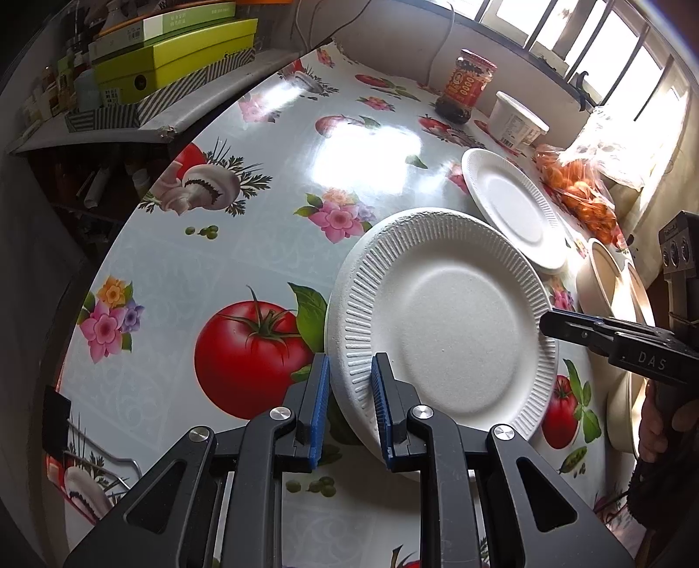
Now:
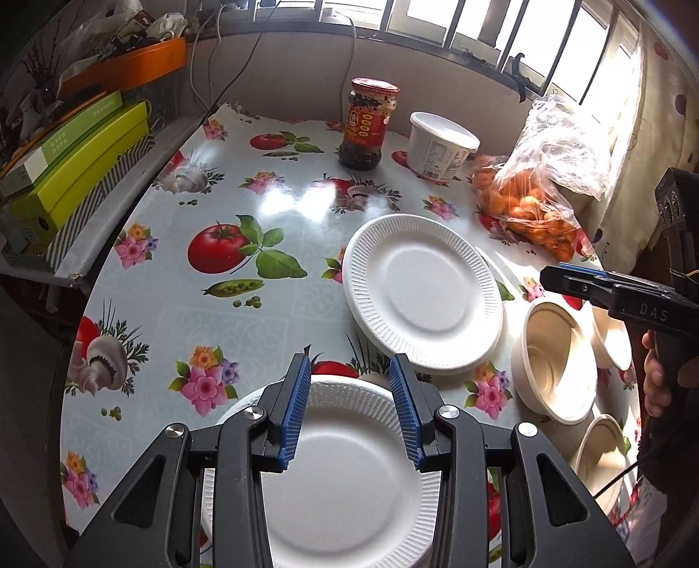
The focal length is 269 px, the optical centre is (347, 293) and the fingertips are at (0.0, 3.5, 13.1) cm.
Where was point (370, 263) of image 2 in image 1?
[478, 175]
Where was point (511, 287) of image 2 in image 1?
[568, 238]
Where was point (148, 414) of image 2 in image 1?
[259, 235]
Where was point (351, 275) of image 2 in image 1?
[470, 176]
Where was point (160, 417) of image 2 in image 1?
[277, 238]
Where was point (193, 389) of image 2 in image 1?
[325, 218]
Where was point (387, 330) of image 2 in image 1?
[496, 221]
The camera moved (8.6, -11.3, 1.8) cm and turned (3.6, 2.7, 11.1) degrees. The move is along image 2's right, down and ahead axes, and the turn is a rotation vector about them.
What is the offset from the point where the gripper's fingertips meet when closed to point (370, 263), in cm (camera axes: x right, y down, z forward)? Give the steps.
In image 1: (478, 175)
Lens distortion: too large to triangulate
Depth by eye ≈ 25.2 cm
Right of the camera = (x − centre x) × depth / focal length = (370 − 347) × 25.2 / 269 = 2.2 cm
Down from the camera = (y − centre y) × depth / focal length = (263 − 293) × 25.2 / 269 = -2.8 cm
Offset = (right, down, depth) − fingertips = (2.2, -2.8, 25.2) − (0.0, 3.5, 13.1) = (2.2, -6.3, 12.1) cm
Between the fingers? no
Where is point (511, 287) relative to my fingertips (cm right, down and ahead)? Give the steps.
In image 1: (568, 238)
Lens distortion: too large to triangulate
Depth by eye ≈ 29.4 cm
Right of the camera ≈ 20.7 cm
Down from the camera ≈ -0.7 cm
Offset = (right, down, depth) − fingertips = (20.7, -0.7, 29.4) − (0.0, 3.5, 13.1) = (20.7, -4.2, 16.3) cm
Between the fingers? no
